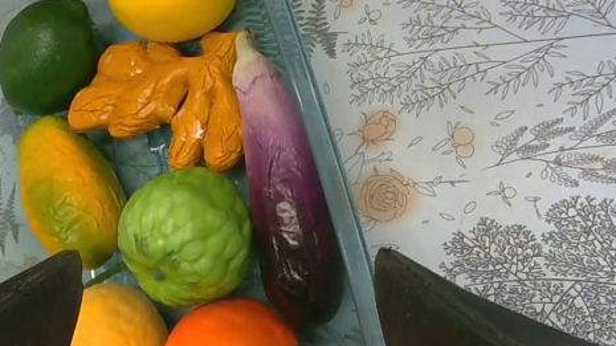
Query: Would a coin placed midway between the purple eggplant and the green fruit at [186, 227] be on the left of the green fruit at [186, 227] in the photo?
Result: no
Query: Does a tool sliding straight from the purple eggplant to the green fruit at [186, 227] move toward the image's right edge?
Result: no
